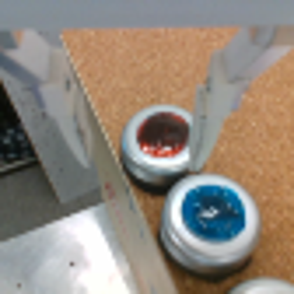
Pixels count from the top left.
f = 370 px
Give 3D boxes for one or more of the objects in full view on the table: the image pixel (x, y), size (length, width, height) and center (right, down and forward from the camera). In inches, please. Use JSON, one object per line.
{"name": "blue silver round container", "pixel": [211, 229], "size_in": [2.5, 2.4, 1.7], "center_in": [1.7, 2.2, 10.2]}

